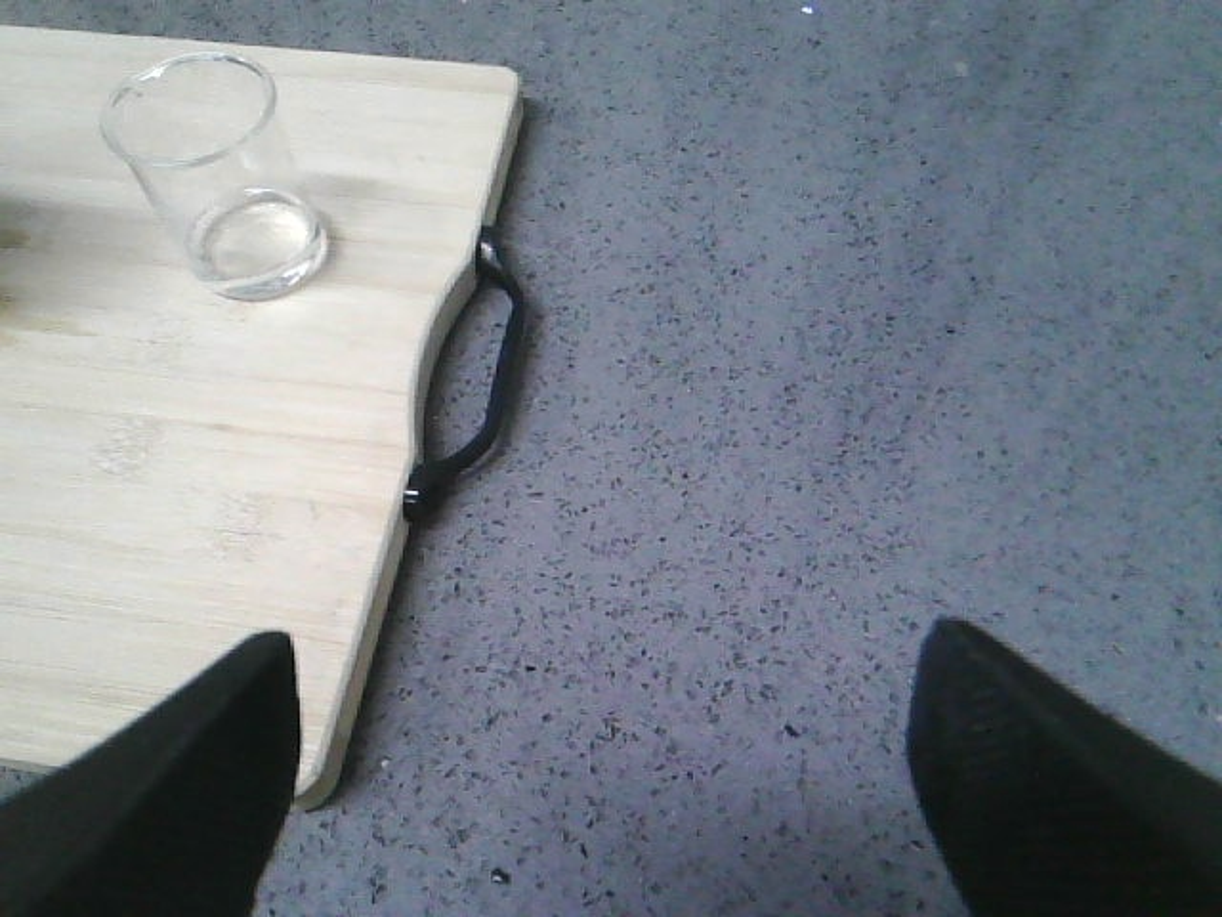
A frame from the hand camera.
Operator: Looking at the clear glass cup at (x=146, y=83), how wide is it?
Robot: about 4.2 cm
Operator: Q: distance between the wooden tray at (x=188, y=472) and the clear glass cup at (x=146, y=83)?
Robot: about 11.7 cm
